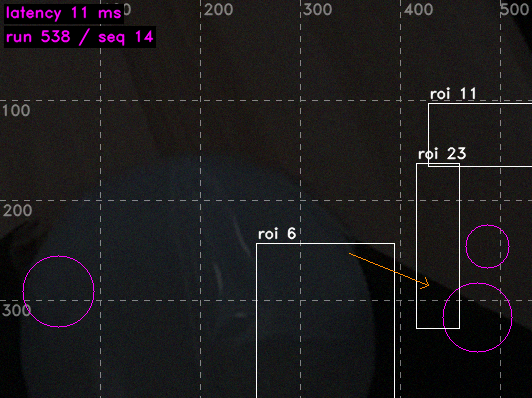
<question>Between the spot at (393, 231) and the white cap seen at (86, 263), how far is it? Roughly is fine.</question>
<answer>101 mm</answer>
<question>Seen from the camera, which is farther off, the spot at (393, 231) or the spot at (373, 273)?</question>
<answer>The spot at (393, 231)</answer>
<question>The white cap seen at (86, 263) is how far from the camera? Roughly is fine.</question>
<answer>84 mm</answer>
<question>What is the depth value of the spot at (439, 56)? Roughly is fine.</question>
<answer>181 mm</answer>
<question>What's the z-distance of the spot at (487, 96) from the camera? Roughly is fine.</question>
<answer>181 mm</answer>
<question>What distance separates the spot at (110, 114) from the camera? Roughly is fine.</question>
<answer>166 mm</answer>
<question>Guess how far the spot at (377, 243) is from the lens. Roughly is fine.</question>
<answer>168 mm</answer>
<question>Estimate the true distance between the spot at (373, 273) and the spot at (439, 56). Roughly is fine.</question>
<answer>105 mm</answer>
